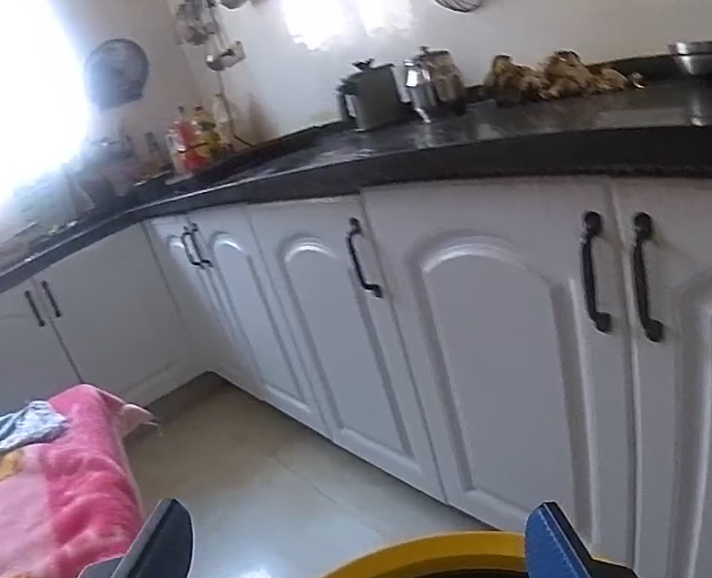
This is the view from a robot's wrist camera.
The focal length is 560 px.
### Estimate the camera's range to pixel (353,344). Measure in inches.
40 inches

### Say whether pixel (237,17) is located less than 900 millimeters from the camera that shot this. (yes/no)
No

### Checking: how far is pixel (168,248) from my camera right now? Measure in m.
1.72 meters

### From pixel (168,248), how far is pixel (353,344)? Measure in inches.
37 inches

